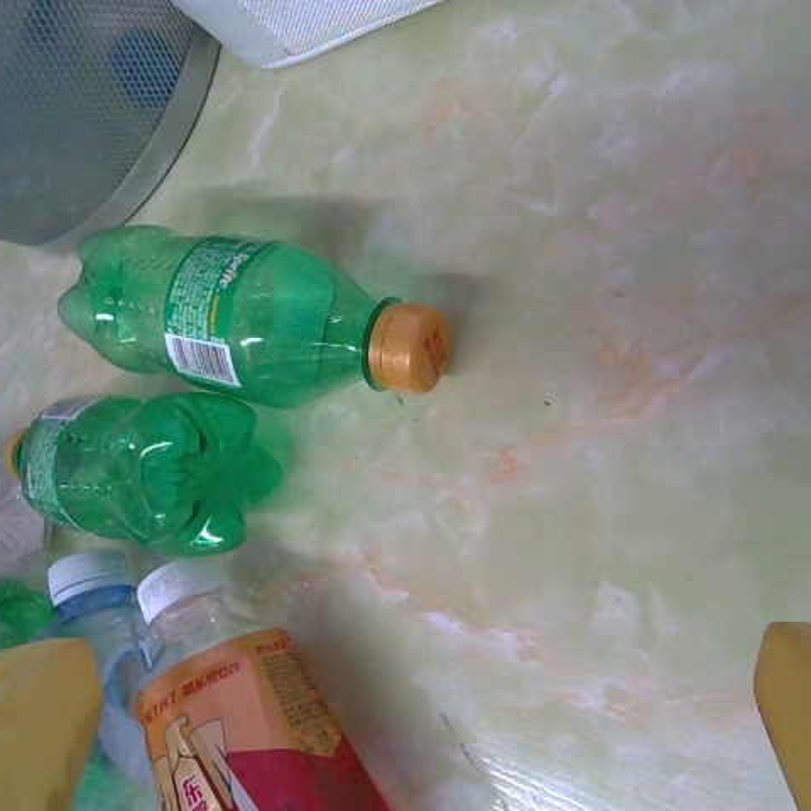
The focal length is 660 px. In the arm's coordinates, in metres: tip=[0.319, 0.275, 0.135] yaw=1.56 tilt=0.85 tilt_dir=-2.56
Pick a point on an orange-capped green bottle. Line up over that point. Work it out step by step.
Orange-capped green bottle: at (249, 323)
Going straight down, the gripper lands at: (645, 609)
Error right in the image: about -0.106 m
Error up in the image: about 0.093 m
Image right, in the arm's axes = (cos(yaw), sin(yaw)) = (cos(1.56), sin(1.56)) = (0.011, 1.000)
Image up, in the arm's axes = (-sin(yaw), cos(yaw)) = (-1.000, 0.011)
Move = error right * image right + error up * image up = -0.106 * (0.011, 1.000) + 0.093 * (-1.000, 0.011) = (-0.094, -0.105) m
New position = tip + move = (0.319, 0.275) + (-0.094, -0.105) = (0.225, 0.170) m
Distance to move = sqrt((-0.094)^2 + (-0.105)^2) = 0.141 m
Lined up before the move (within 0.02 m)? 0.141 >= 0.02, so no
